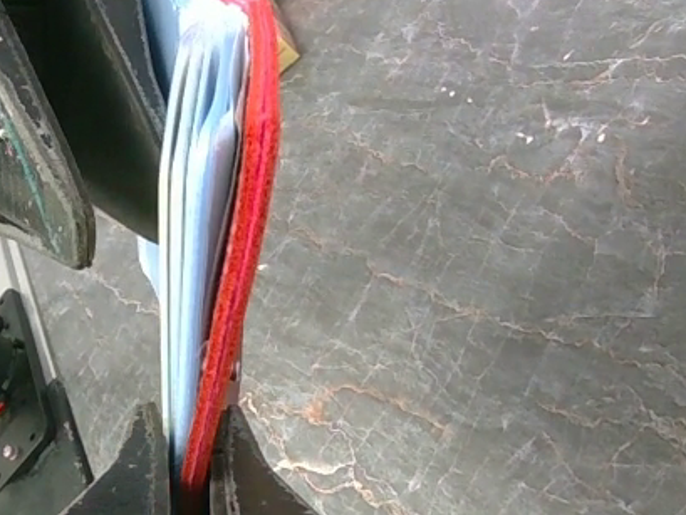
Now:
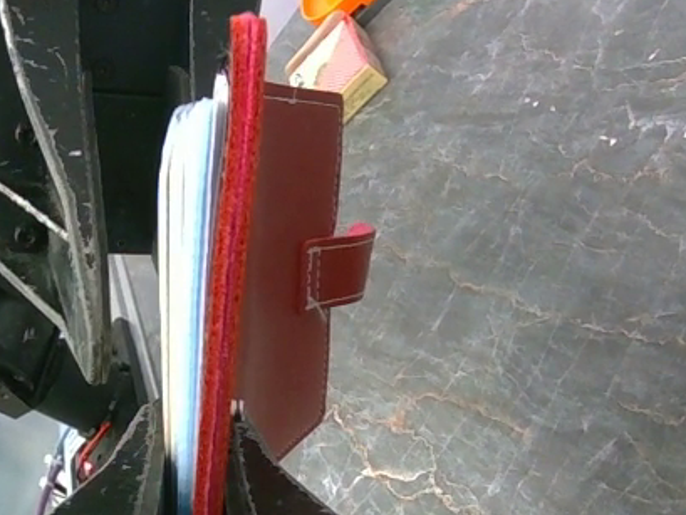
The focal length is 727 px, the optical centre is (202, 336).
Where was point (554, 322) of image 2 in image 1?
[473, 319]
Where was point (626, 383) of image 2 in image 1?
[544, 383]
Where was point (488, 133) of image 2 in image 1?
[404, 120]
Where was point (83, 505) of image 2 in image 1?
on the gripper
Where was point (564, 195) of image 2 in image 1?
[481, 190]
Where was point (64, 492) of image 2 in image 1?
out of view
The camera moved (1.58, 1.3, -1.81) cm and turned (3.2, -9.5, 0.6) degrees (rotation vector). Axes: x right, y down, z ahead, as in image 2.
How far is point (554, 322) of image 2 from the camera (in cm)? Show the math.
Same point in image 1: (473, 319)
Lens distortion: small
Without the rotation = (473, 319) rotated by (-3.2, 9.5, -0.6) degrees = (621, 356)
Disparity in x = 621 - 554 = 67 px
Pixels from centre = 621 - 202 = 419 px
Depth = (focal length · move right - pixels from centre · move ahead) / disparity = (727 · 1.58 - 419 · (-1.81)) / 67 = (1148.66 - (-758.39)) / 67 = 1907.05 / 67 = 28.5 cm
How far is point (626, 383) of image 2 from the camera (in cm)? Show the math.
Same point in image 1: (544, 383)
Lens distortion: small
Without the rotation = (544, 383) rotated by (-3.2, 9.5, -0.6) degrees = (709, 426)
Disparity in x = 709 - 626 = 83 px
Pixels from centre = 709 - 202 = 507 px
Depth = (focal length · move right - pixels from centre · move ahead) / disparity = (727 · 1.58 - 507 · (-1.81)) / 83 = (1148.66 - (-917.67)) / 83 = 2066.33 / 83 = 24.9 cm
